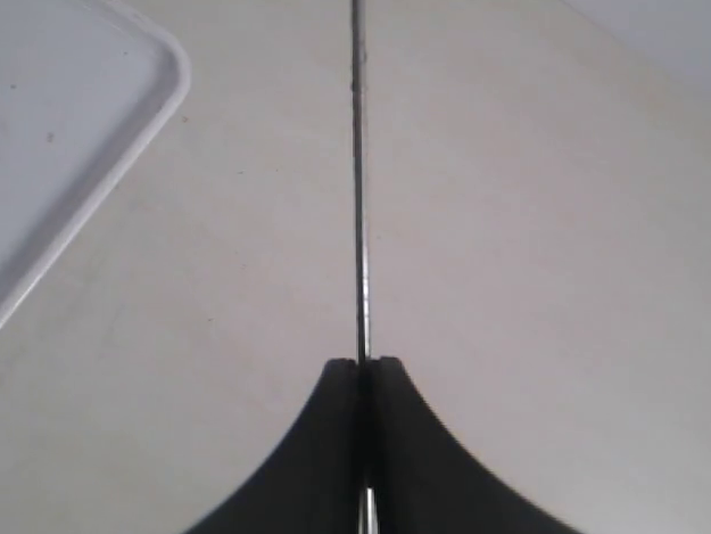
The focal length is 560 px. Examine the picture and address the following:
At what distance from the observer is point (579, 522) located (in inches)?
13.10

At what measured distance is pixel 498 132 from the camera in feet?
1.233

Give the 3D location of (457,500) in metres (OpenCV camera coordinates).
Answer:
(0.012, 0.028, 0.069)

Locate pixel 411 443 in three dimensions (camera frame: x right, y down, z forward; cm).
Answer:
(0.8, 2.6, 8.4)

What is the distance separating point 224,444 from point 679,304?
0.307m

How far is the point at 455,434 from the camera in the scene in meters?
0.324

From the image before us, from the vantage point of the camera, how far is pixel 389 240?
338 millimetres

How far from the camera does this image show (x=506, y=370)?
0.339 metres

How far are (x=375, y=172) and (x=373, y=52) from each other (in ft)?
0.273

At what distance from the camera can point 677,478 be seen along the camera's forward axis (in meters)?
0.353

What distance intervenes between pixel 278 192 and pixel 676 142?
0.301 meters

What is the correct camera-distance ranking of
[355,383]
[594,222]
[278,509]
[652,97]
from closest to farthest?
[278,509] → [355,383] → [594,222] → [652,97]

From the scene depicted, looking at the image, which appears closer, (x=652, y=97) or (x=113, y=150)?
(x=113, y=150)

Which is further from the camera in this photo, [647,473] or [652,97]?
[652,97]

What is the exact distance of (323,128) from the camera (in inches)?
13.43

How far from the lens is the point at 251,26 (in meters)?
0.342

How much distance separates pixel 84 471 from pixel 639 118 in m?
0.419

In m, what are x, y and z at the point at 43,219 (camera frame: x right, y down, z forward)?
(-0.158, -0.024, 0.285)

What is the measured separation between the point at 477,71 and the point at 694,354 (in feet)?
0.781

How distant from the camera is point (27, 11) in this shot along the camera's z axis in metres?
0.302

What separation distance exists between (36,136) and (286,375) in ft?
0.593

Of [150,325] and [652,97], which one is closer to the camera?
[150,325]

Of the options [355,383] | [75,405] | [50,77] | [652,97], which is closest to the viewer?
[355,383]
